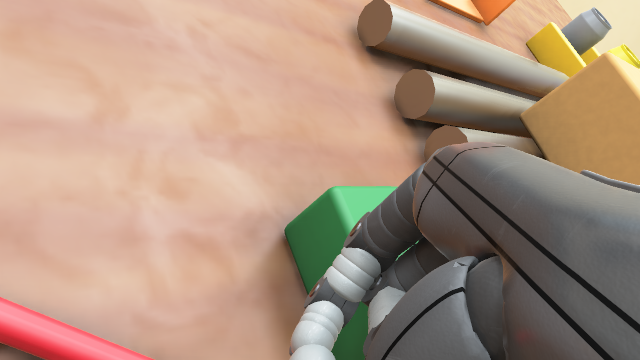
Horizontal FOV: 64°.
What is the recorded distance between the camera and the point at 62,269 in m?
0.166

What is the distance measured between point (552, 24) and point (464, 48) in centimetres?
34.0

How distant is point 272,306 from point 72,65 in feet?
0.430

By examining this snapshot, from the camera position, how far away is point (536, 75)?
0.554 meters

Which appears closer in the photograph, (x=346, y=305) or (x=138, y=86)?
(x=346, y=305)

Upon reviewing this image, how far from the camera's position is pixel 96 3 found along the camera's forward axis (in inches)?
9.61

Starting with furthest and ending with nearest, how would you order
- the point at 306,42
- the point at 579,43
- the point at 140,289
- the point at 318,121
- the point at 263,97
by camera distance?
the point at 579,43
the point at 306,42
the point at 318,121
the point at 263,97
the point at 140,289

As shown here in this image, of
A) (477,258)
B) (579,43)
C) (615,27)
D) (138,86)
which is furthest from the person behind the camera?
(615,27)

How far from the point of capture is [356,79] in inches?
14.28

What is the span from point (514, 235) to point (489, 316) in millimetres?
12

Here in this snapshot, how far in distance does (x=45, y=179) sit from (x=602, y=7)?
274.9cm

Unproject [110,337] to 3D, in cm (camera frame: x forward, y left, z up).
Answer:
(16.4, 6.7, -5.1)

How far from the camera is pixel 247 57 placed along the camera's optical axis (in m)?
0.296

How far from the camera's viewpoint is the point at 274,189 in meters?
0.248

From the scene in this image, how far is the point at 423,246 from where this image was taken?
0.135 m

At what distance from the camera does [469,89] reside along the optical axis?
1.269ft

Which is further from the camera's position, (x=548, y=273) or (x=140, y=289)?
(x=140, y=289)

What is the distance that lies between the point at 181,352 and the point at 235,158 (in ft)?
0.321

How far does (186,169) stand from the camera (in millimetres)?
221

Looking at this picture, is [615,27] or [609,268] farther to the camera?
[615,27]

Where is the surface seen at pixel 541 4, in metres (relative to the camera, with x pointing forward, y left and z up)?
(1.011, -0.439, 0.348)

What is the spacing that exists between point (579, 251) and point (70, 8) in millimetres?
239

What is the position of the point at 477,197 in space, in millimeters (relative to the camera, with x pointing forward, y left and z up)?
(89, -28, -3)
